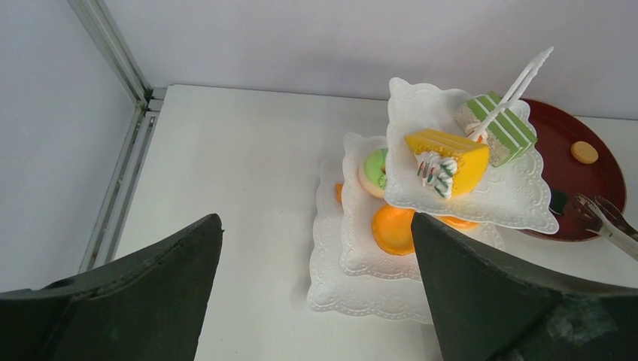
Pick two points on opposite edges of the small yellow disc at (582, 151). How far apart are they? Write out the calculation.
Real span: about 4.8 cm
Edge pixels: (574, 143), (593, 162)
Span in the image = sqrt((593 - 574)^2 + (162 - 143)^2) = 27 px
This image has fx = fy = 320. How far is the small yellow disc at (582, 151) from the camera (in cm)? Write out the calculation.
Distance = focal length * real span / span in the image = 320 * 4.8 / 27 = 56.9 cm
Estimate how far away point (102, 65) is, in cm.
52.8
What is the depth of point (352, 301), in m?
0.468
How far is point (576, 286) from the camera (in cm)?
6.5
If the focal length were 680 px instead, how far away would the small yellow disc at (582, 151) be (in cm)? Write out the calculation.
Distance = focal length * real span / span in the image = 680 * 4.8 / 27 = 120.9 cm
